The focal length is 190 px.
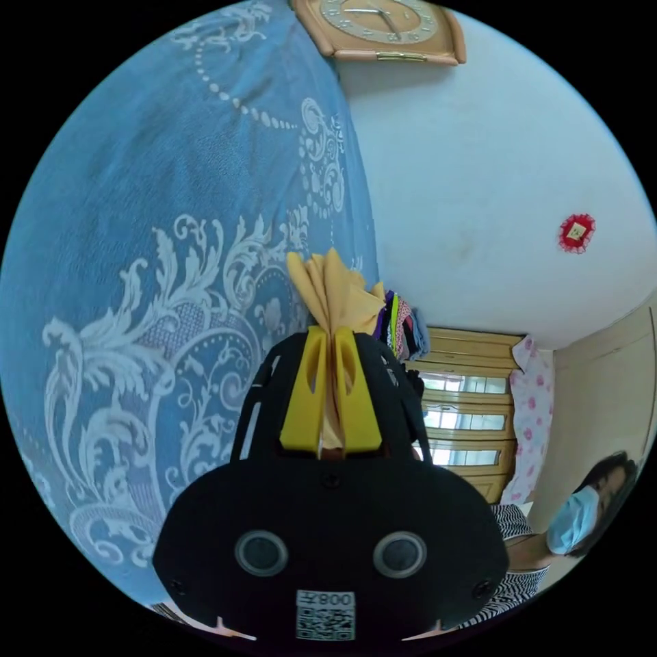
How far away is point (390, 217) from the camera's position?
71.1 cm

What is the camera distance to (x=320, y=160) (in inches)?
9.53

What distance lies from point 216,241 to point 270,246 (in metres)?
0.070

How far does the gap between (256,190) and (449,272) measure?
1146mm

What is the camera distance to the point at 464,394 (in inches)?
58.86

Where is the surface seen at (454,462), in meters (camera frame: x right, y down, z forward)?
(1.156, 1.201, 1.324)

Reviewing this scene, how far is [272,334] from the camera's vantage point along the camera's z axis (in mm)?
205

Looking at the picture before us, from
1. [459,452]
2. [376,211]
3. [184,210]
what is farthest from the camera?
[459,452]

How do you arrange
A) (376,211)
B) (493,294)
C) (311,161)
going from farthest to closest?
(493,294)
(376,211)
(311,161)

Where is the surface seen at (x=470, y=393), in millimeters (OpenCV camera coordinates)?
(1316, 557, 1478)

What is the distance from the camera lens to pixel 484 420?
53.43 inches

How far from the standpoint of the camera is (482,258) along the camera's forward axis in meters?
0.775

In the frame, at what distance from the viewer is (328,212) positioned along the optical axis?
12.03 inches

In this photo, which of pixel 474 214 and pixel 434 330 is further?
pixel 434 330

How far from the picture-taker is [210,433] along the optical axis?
12.4 centimetres

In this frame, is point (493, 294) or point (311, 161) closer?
point (311, 161)

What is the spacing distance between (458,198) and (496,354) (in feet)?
5.439

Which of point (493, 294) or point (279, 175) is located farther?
point (493, 294)

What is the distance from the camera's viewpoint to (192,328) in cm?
11.0

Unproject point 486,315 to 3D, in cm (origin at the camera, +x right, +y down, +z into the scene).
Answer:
(131.7, -15.9, 131.0)

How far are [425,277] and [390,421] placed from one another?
1215 millimetres

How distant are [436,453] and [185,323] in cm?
203.2

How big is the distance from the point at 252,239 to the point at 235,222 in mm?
25
